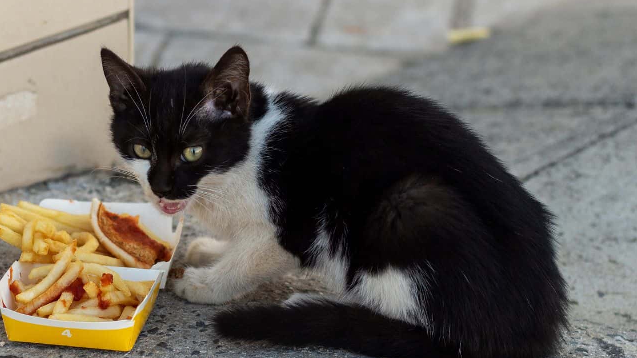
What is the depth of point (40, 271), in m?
2.865
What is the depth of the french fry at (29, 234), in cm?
295.3
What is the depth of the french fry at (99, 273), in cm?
289.5
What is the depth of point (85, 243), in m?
3.078
